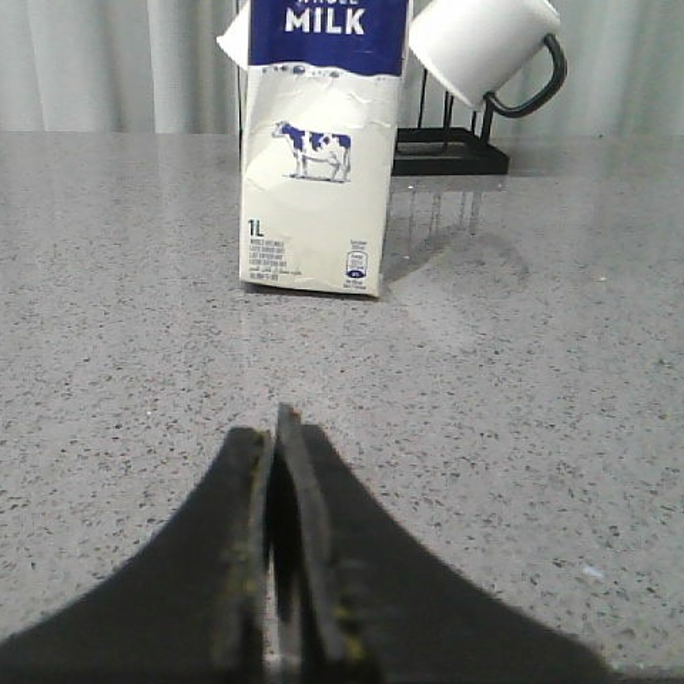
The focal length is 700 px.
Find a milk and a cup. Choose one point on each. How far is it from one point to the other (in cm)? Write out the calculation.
Milk: at (325, 57), depth ≈ 31.4 cm
Cup: at (472, 43), depth ≈ 51.9 cm
Difference in the image plane ≈ 14.9 cm
Depth difference = 51.9 - 31.4 = 20.5 cm
Straight-line distance = sqrt(difference in the image plane^2 + depth difference^2) = sqrt(14.9^2 + 20.5^2) = 25.3 cm
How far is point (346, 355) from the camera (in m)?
0.31
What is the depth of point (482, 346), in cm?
31.6
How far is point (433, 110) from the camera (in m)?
0.75
